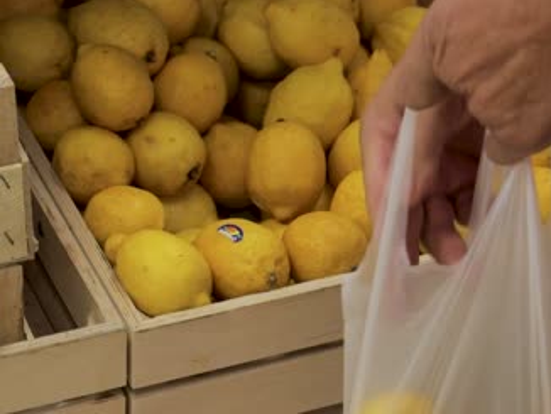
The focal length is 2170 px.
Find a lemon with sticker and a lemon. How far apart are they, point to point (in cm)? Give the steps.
Lemon with sticker: at (244, 257), depth ≈ 160.0 cm
Lemon: at (122, 27), depth ≈ 171.3 cm
Gap in the image plane ≈ 20.6 cm
Depth gap = 171.3 − 160.0 = 11.3 cm
Straight-line distance = √(gap in the image plane² + depth gap²) = √(20.6² + 11.3²) = 23.5 cm
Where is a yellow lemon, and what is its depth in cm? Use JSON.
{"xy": [286, 169], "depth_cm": 167.2}
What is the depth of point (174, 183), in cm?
168.2
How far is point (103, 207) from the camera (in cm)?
163.2
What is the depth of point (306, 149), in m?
1.687
